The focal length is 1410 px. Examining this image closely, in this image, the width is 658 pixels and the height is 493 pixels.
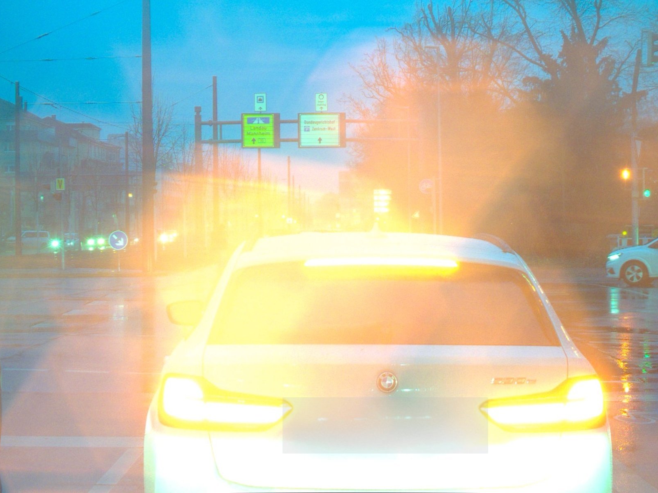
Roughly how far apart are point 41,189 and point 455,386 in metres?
45.0

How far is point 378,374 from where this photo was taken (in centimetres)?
487

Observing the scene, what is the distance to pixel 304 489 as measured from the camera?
15.8 ft

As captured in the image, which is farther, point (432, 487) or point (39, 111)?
point (39, 111)

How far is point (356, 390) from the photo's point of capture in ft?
15.9

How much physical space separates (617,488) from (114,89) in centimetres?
4091

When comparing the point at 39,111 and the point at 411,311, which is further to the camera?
the point at 39,111

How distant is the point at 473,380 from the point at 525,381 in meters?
0.18

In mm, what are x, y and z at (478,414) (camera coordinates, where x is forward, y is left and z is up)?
(4894, -518, -580)

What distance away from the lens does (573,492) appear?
484cm

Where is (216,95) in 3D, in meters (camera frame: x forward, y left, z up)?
(69.00, 5.53, 7.36)

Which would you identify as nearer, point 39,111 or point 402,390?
point 402,390

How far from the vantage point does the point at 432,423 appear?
4.86 m

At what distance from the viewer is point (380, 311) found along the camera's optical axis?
4.91 m

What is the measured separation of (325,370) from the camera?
4.88 m

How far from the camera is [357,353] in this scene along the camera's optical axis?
4.89 m

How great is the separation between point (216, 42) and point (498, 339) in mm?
65026

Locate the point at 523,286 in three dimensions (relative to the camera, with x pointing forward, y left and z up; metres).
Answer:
(4.92, -0.68, -0.14)

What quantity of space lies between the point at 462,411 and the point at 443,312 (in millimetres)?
347

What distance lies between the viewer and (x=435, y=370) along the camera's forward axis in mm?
4903

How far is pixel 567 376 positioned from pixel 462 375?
0.37 m
